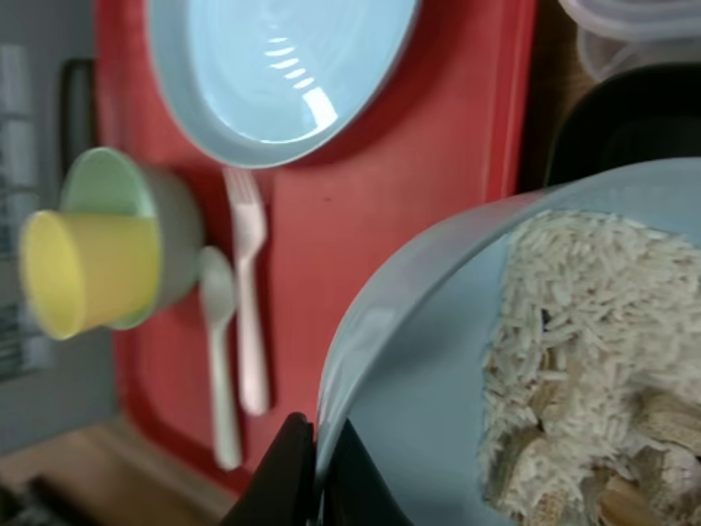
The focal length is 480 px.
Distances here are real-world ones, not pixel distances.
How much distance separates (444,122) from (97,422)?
1.305 feet

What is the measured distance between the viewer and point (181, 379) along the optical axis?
354 mm

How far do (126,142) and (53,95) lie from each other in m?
0.065

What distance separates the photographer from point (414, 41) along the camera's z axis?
0.218 m

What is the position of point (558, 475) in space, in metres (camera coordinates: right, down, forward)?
(0.060, 0.061, 0.141)

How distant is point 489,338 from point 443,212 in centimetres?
9.5

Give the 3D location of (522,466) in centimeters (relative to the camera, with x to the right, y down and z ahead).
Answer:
(5.0, 5.9, 14.1)

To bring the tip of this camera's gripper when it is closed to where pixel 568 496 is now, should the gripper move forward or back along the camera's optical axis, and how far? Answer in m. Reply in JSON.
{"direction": "forward", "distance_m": 0.046}

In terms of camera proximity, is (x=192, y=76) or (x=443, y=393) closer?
(x=443, y=393)

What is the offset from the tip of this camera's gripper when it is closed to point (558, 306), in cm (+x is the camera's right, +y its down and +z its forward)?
(6.5, -2.3, 4.1)

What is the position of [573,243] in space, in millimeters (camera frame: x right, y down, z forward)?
(59, -5, 129)

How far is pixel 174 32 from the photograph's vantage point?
0.288 meters

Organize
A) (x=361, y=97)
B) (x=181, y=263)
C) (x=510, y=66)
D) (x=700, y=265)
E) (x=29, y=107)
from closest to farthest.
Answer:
(x=700, y=265), (x=510, y=66), (x=361, y=97), (x=181, y=263), (x=29, y=107)

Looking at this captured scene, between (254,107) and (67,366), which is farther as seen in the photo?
(67,366)

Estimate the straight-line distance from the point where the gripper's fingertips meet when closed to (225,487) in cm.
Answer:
27.4

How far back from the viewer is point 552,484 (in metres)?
0.141

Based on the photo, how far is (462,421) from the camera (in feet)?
0.452

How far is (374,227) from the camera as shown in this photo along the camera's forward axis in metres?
0.243

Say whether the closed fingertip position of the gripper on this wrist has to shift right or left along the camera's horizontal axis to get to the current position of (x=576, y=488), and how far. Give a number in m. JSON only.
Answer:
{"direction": "right", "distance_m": 0.072}

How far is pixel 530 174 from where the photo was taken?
0.655 feet

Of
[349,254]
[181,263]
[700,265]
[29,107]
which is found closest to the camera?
[700,265]

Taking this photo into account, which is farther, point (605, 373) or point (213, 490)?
point (213, 490)

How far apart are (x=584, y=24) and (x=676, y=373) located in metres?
0.122

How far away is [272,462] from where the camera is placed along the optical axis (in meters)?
0.071

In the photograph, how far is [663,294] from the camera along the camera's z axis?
13.1 cm

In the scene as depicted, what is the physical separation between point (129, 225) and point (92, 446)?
0.976ft

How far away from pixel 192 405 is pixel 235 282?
12.1cm
